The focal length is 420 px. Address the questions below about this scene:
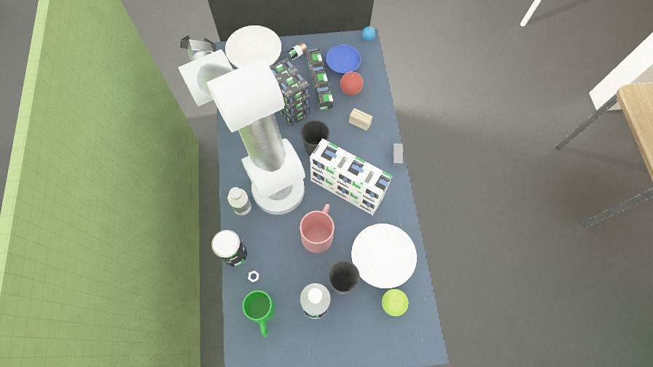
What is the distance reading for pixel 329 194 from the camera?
45.54 inches

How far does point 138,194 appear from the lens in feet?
3.76

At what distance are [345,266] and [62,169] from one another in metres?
0.63

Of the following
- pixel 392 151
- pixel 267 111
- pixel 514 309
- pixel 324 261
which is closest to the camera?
pixel 267 111

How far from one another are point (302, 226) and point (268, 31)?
653 millimetres

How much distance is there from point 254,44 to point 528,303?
1452 mm

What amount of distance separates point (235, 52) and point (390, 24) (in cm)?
118.6

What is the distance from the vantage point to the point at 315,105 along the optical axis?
4.145ft

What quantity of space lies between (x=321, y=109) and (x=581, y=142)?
142.6 centimetres

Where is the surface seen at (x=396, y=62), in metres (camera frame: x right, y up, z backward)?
(0.356, 0.621, -2.124)

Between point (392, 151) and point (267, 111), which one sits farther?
point (392, 151)

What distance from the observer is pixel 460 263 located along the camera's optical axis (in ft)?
5.71

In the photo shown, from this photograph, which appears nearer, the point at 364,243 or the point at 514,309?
the point at 364,243

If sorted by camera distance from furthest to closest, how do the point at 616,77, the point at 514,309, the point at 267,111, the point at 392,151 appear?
the point at 616,77 → the point at 514,309 → the point at 392,151 → the point at 267,111

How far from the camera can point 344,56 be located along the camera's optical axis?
133.0cm

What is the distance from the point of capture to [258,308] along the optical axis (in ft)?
3.39

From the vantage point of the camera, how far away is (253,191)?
111.7 cm

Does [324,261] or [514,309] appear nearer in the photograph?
[324,261]

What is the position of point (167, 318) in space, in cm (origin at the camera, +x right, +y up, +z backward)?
(-48.8, -41.6, -127.8)

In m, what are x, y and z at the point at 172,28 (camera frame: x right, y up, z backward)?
(-0.808, 0.816, -2.176)

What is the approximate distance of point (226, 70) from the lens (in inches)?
35.45

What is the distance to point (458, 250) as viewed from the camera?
5.779 ft

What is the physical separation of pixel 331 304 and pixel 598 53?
205.9 cm
